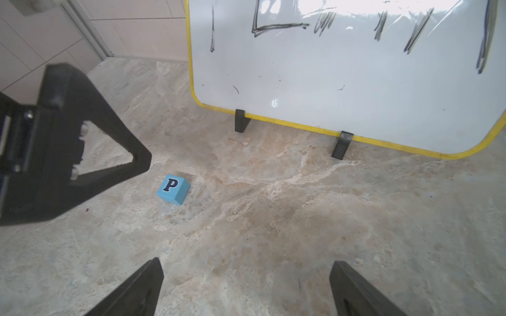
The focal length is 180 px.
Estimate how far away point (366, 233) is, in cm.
17.9
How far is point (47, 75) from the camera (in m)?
0.080
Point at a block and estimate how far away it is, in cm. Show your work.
Pixel: (174, 188)
Endpoints: (162, 183), (186, 195)
Apparent size = sqrt((186 - 162)^2 + (195 - 183)^2) = 27 px
True size ≈ 3.4 cm
Distance = focal length * true size / apparent size = 180 * 3.4 / 27 = 22.7 cm
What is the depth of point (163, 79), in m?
0.408
